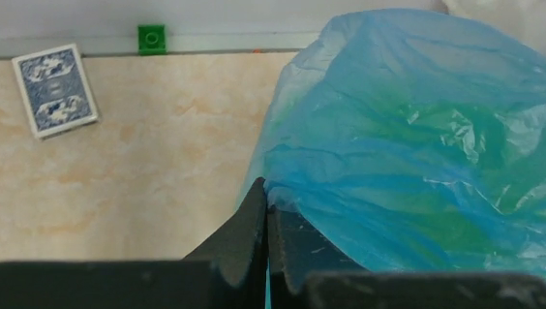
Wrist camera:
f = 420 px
Depth to the spot at pixel <231, 198>, please. Somewhere near 45.7 centimetres.
how far is it the spot at pixel <231, 198> to the spot at pixel <156, 165> I get 8.9 centimetres.
Based on this photo, what's the distance between the spot at pixel <539, 6> and the spot at pixel <91, 8>? roughly 48.3 centimetres
So how far is the spot at pixel <244, 162> from the spot at pixel <165, 147>? That's roughly 8.8 centimetres.
Would you say the spot at pixel <165, 147> lies more than 100 centimetres from where the camera is? Return a boolean. False
